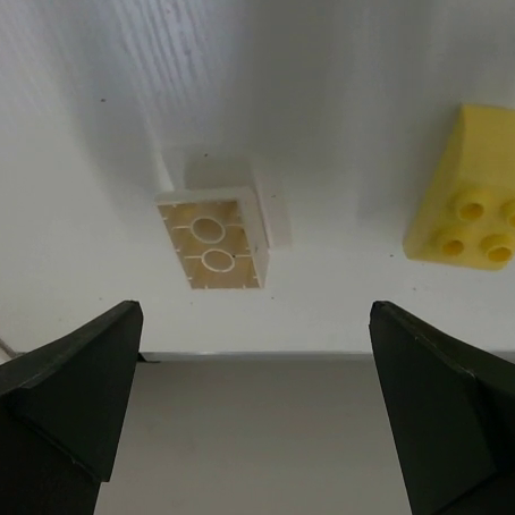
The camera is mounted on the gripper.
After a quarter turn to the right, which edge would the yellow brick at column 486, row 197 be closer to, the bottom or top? bottom
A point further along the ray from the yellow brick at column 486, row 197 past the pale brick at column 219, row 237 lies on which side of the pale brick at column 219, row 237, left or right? left
